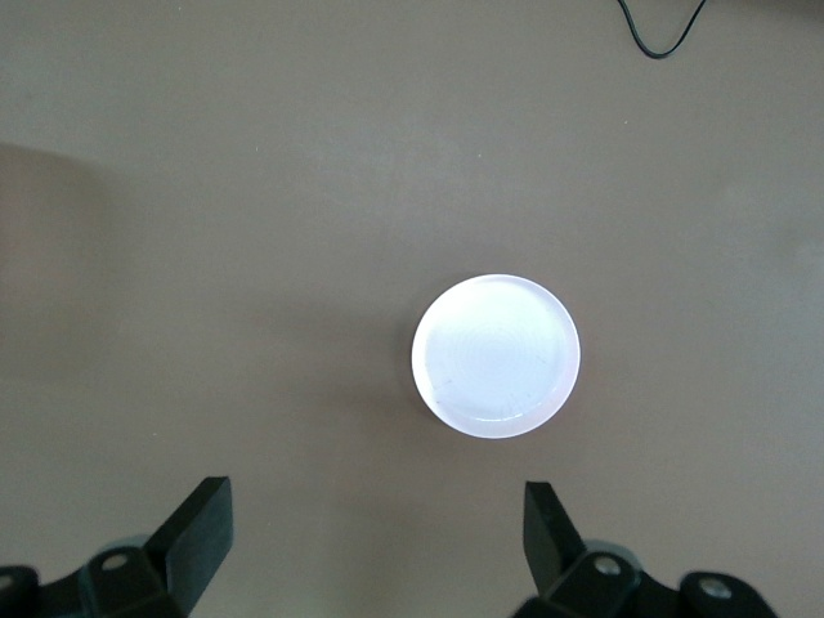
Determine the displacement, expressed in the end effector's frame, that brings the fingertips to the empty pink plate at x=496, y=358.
10.7 centimetres right, 4.1 centimetres down and 39.9 centimetres forward
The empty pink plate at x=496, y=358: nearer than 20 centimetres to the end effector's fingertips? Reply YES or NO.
NO
